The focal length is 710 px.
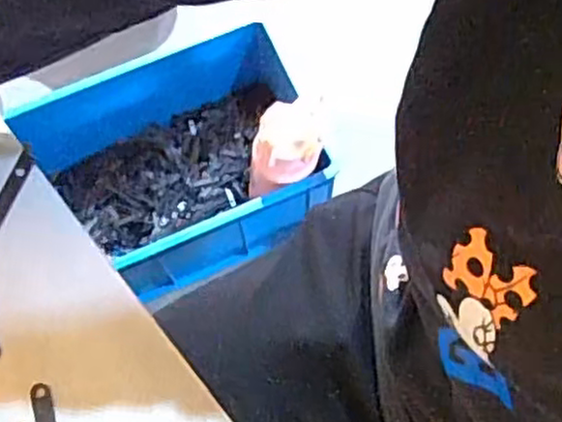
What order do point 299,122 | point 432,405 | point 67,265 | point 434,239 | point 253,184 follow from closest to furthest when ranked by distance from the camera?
point 434,239
point 67,265
point 432,405
point 299,122
point 253,184

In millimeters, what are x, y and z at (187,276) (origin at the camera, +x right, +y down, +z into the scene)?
(-153, 106, 1153)

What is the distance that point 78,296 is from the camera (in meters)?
0.316

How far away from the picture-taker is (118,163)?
1.247 m

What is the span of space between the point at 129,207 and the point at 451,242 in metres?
0.945

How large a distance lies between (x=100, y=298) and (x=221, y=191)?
87.9 cm

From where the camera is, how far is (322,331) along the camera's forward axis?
47.1cm

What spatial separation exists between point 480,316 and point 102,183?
0.976 metres

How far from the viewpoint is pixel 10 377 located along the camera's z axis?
0.305 meters

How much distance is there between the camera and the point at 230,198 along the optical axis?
46.87 inches

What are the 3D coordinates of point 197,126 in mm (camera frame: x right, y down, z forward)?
(-143, -145, 1232)

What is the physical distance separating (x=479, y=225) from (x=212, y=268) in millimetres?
943

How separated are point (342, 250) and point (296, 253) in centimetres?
3.3

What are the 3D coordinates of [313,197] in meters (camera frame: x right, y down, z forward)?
(0.048, -0.019, 1.049)

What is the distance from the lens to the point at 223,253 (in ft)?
3.811

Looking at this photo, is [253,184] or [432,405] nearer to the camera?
[432,405]

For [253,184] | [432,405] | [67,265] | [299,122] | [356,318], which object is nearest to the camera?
[67,265]

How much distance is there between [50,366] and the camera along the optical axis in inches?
12.06

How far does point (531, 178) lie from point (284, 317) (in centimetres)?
27.4

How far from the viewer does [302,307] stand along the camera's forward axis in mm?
482

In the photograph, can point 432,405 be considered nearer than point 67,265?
No

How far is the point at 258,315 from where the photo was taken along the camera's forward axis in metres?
0.482
